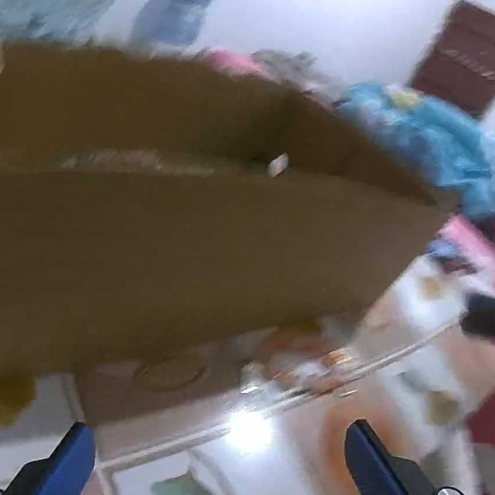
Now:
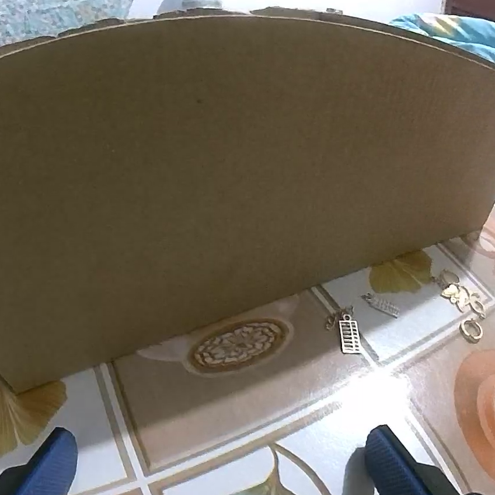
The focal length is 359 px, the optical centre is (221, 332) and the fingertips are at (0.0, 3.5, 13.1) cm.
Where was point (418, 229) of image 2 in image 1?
[321, 303]
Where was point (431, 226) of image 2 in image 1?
[332, 302]
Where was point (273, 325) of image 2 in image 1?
[198, 361]
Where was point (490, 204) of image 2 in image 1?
[383, 290]
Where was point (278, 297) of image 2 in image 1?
[206, 341]
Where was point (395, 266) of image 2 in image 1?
[296, 329]
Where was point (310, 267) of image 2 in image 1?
[235, 322]
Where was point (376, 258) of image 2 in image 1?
[285, 320]
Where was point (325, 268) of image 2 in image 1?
[245, 323]
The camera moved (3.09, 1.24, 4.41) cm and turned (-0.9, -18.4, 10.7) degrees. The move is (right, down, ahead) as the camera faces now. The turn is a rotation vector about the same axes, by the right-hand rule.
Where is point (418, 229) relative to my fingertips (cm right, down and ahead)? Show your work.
In image 1: (321, 303)
Lens distortion: too large to triangulate
Depth ~ 16.1 cm
Right of the camera ~ 10.3 cm
Down from the camera ~ -5.3 cm
Offset = (right, down, depth) - fingertips = (10.3, -5.3, 16.1) - (0.0, 3.5, 13.1) = (10.3, -8.8, 3.0) cm
Between the fingers? no
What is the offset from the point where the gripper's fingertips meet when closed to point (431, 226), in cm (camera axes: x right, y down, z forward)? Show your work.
In image 1: (332, 302)
Lens distortion: too large to triangulate
Depth ~ 16.5 cm
Right of the camera ~ 11.5 cm
Down from the camera ~ -5.8 cm
Offset = (right, down, depth) - fingertips = (11.5, -5.8, 16.5) - (0.0, 3.5, 13.1) = (11.5, -9.3, 3.4) cm
Between the fingers? no
